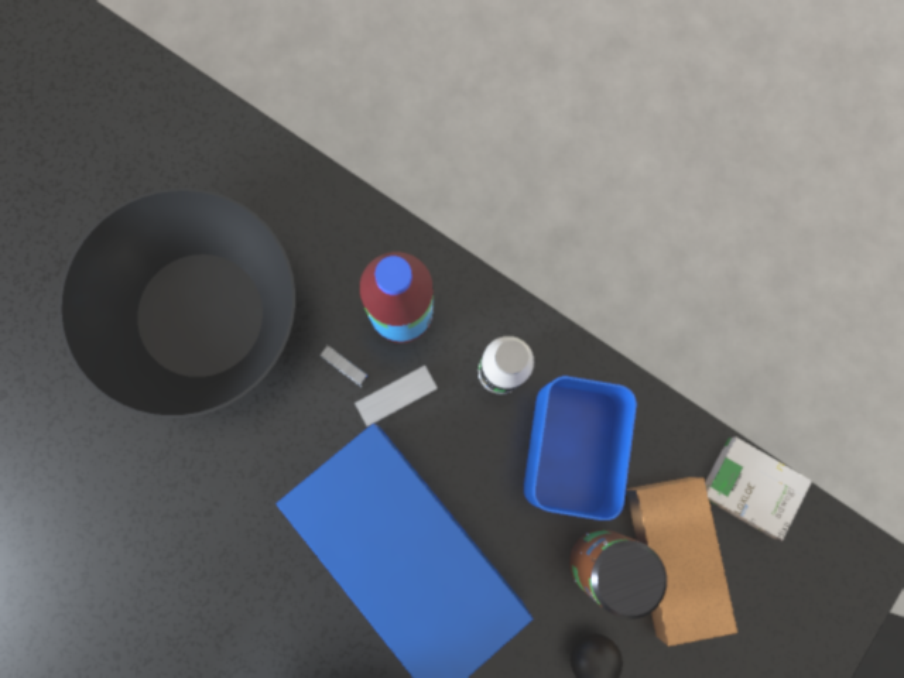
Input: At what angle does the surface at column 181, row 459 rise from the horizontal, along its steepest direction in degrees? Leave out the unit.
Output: 0
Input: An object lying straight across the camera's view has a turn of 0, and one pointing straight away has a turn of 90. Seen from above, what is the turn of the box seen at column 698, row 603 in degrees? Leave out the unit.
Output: 80
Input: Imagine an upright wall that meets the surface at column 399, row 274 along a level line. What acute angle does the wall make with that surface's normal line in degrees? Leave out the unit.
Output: 0
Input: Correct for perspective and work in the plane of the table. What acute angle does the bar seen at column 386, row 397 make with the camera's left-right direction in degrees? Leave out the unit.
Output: 29
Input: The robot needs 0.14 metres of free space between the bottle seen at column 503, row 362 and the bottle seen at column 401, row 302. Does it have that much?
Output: No
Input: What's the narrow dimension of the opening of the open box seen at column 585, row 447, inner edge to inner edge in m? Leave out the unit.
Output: 0.08
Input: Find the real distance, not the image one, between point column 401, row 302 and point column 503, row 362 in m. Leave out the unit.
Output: 0.11
